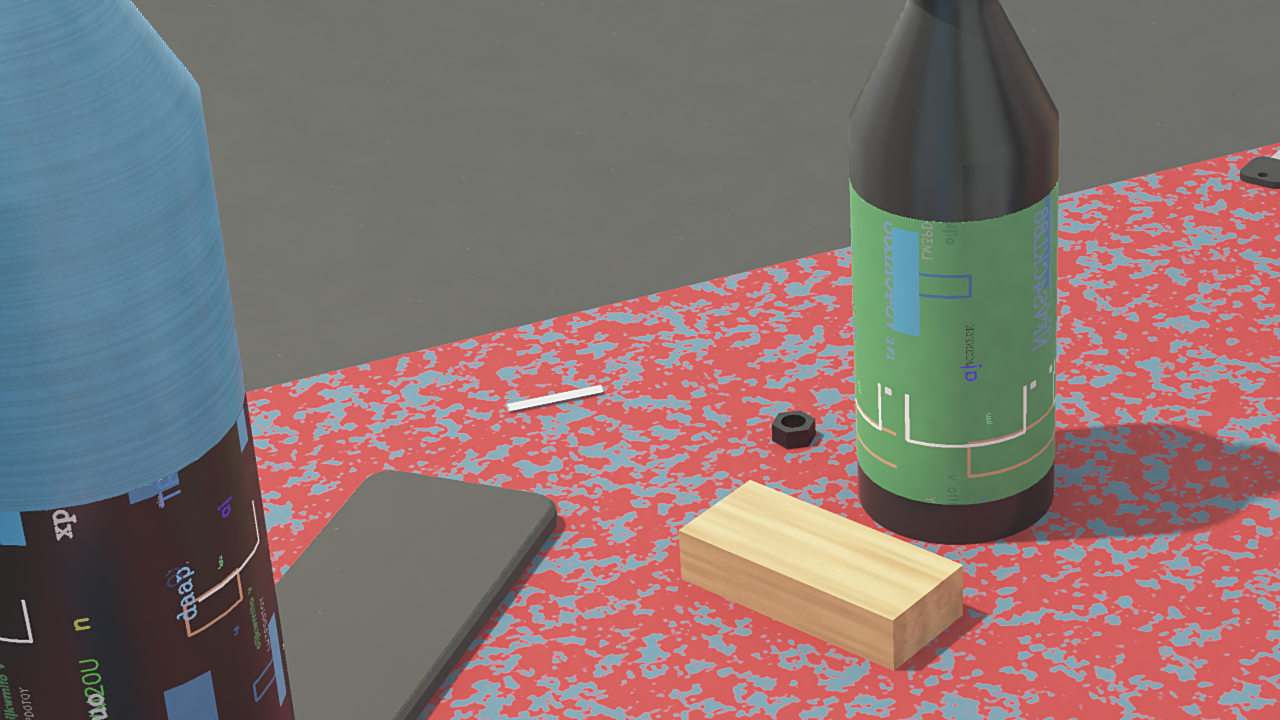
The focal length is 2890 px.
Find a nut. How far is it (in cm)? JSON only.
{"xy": [793, 429], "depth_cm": 95.1}
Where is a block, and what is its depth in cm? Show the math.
Pixel: (822, 574)
Endpoints: (690, 522), (948, 625)
Span in pixels = sqrt((948 - 690)**2 + (625 - 522)**2) = 278 px
Physical span ~ 8.6 cm
Depth = focal length * physical span / span in pixels = 2890 * 8.6 / 278 = 89.4 cm
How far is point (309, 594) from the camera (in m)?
0.882
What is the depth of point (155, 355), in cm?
65.2
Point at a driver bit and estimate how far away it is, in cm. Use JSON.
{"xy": [554, 399], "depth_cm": 98.6}
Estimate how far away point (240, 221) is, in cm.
249.6
